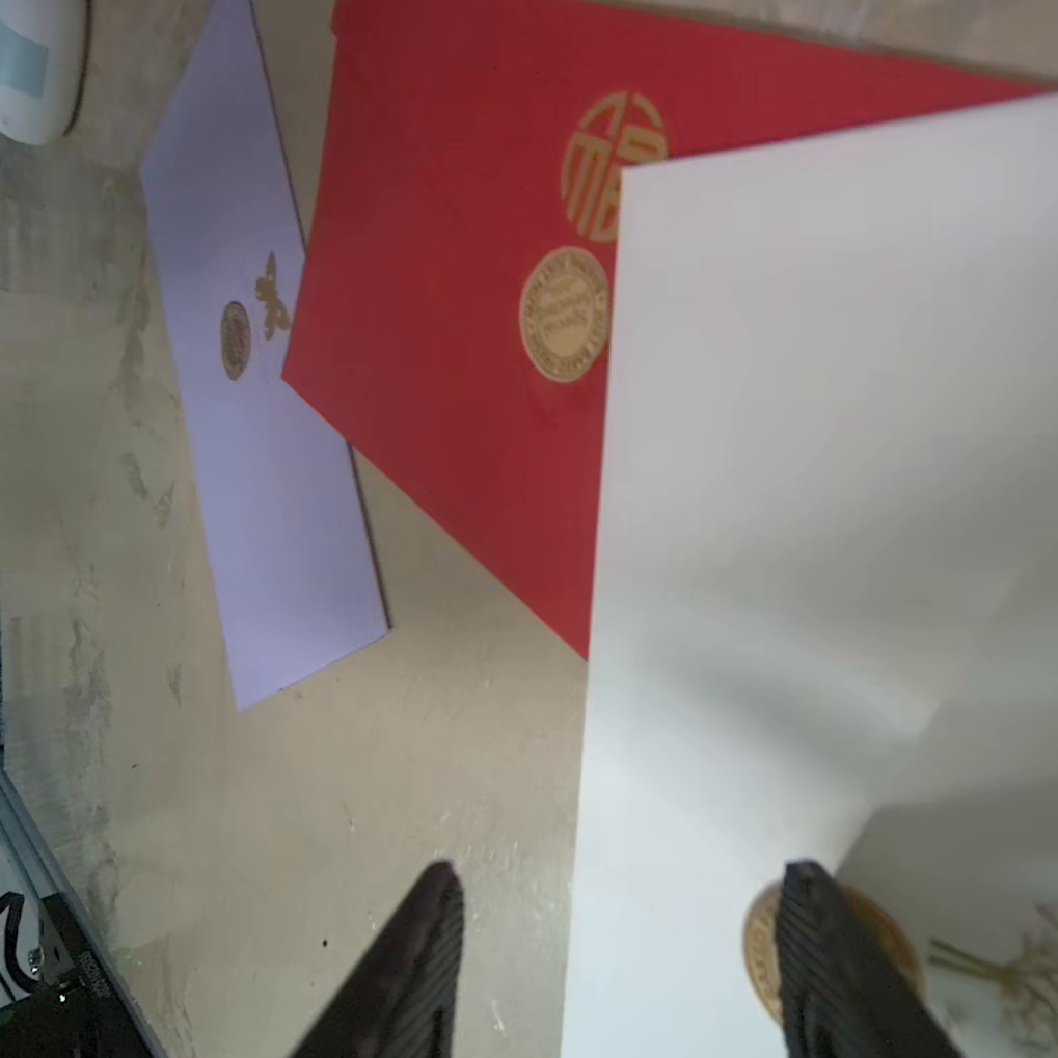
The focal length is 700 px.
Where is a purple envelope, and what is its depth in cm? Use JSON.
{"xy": [270, 458], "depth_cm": 23.4}
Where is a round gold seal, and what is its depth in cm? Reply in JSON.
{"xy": [567, 298], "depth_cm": 14.4}
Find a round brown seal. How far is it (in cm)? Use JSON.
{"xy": [235, 328], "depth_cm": 24.7}
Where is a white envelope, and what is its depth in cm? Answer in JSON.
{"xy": [1052, 372], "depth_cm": 8.9}
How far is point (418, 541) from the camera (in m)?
0.183
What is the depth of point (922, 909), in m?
0.104
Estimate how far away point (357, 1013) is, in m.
0.069
